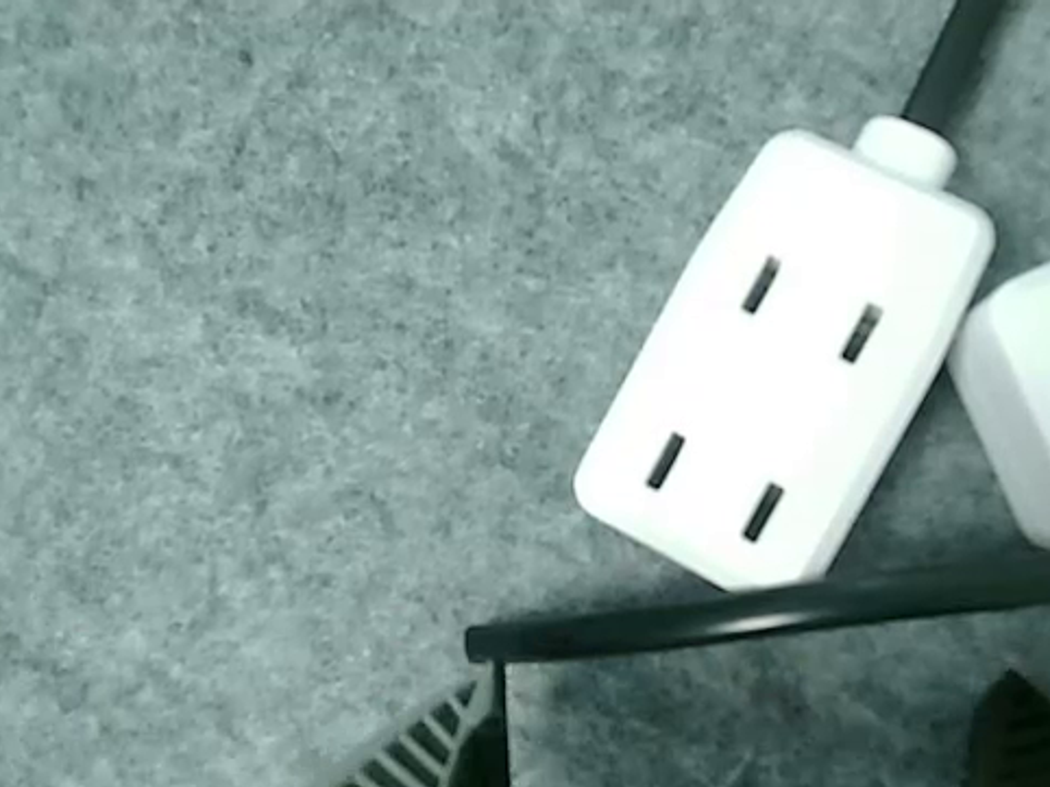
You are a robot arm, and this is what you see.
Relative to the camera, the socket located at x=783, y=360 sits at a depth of 4.2 inches.
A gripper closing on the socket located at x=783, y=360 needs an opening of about 1.2 inches.
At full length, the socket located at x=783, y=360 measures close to 2.2 inches.
